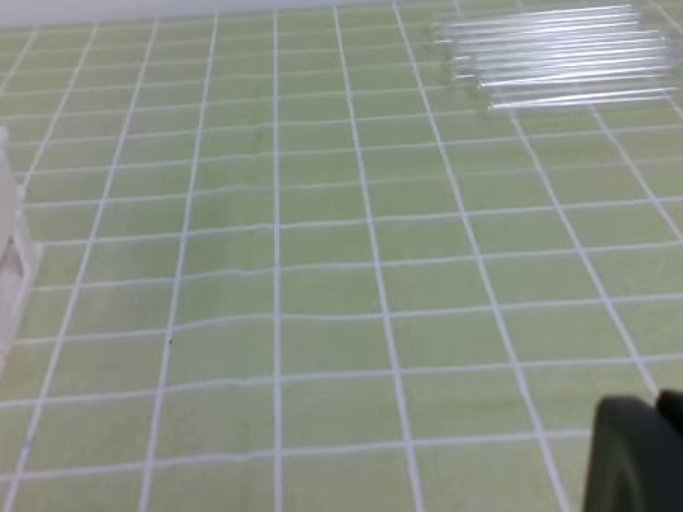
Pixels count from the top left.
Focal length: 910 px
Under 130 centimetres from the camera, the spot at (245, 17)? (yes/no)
Yes.
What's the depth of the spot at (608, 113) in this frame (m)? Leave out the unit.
0.548
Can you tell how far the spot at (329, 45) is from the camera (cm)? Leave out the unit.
66.3
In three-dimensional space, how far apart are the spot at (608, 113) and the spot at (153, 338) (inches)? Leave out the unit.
12.2
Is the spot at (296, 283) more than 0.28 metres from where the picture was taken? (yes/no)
Yes.
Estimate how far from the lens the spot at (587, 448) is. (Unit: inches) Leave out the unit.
12.8
